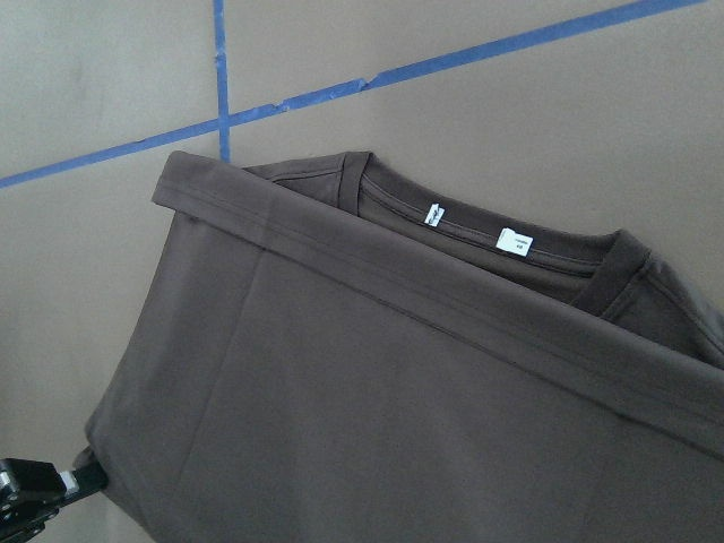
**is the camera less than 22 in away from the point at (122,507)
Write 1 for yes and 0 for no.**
1

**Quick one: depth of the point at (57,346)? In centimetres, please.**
48.4 cm

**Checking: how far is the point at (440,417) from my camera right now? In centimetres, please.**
32.9 cm

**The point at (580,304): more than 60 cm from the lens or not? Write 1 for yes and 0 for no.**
0

